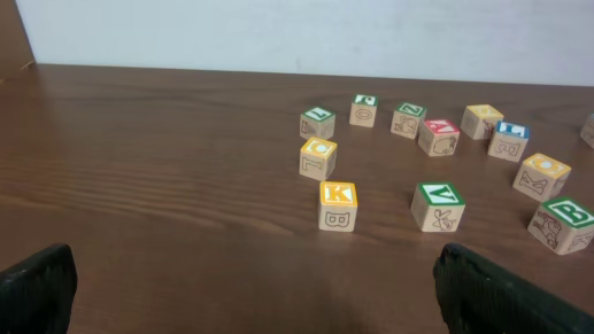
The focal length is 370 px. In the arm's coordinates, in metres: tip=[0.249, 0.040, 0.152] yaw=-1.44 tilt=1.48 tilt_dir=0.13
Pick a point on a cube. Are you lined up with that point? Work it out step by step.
Cube: at (564, 225)
Spot straight below the gripper: below the image
Gap right in the image ≈ 0.239 m
Gap up in the image ≈ 0.143 m
Image right, in the arm's axes = (cos(yaw), sin(yaw)) = (cos(-1.44), sin(-1.44)) = (0.130, -0.991)
Image up, in the arm's axes = (-sin(yaw), cos(yaw)) = (0.991, 0.130)
Move = gap right · image right + gap up · image up = 0.239 · (0.130, -0.991) + 0.143 · (0.991, 0.130) = (0.173, -0.218) m
New position = tip + move = (0.249, 0.040) + (0.173, -0.218) = (0.422, -0.178) m
Distance to move = √(0.173² + (-0.218)²) = 0.278 m
Lined up (within 0.02 m)? 0.278 ≥ 0.02, so no
